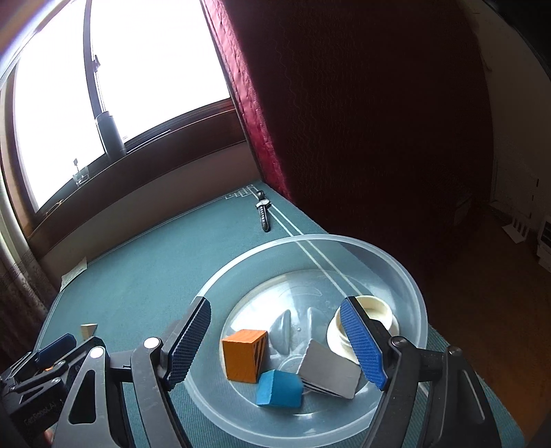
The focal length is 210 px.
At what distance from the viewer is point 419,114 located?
45.2cm

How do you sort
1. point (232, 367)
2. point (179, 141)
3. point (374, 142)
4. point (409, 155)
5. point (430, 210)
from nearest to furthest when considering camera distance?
point (232, 367)
point (374, 142)
point (409, 155)
point (179, 141)
point (430, 210)

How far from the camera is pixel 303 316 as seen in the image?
205 mm

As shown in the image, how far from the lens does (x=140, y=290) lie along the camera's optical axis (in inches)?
12.26

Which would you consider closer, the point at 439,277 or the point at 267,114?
the point at 267,114

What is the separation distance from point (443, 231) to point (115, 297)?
3.707 feet

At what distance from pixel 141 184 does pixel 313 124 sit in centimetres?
52.3

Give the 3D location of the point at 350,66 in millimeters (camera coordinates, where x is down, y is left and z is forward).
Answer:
(-398, -166, 336)

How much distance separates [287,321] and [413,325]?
12.2cm

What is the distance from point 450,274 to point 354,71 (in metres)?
1.030

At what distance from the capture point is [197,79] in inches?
22.35

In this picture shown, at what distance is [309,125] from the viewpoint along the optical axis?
37.9 cm

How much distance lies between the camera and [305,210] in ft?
1.497

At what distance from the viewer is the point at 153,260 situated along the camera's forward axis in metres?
0.387

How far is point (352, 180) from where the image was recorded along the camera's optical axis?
0.461 m

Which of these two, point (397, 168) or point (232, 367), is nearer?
point (232, 367)

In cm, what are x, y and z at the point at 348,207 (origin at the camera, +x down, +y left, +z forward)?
(-8.3, -17.3, 48.7)
